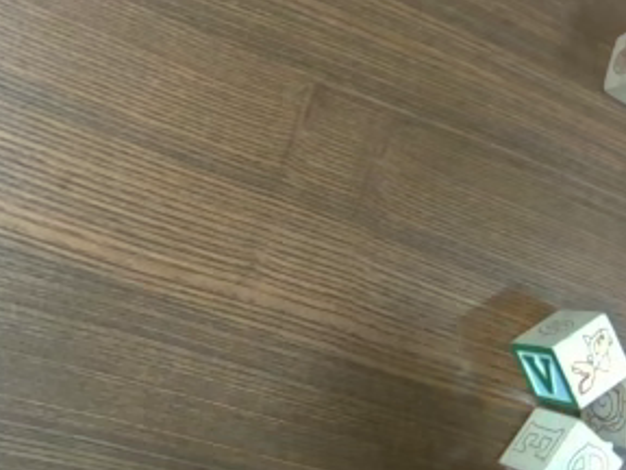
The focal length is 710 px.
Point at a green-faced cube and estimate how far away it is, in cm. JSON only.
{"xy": [570, 353], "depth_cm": 28.4}
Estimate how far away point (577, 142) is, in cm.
32.5
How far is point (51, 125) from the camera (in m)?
0.254
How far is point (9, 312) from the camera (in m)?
0.248
